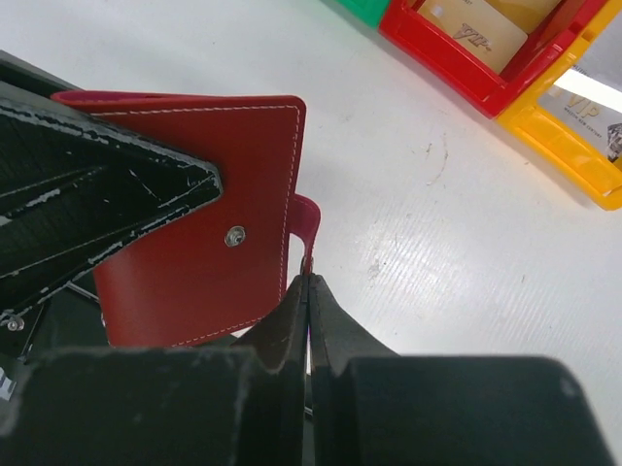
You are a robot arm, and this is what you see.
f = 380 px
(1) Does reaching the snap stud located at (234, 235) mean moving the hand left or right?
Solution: left
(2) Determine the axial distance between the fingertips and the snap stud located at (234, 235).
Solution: about 1.1 centimeters
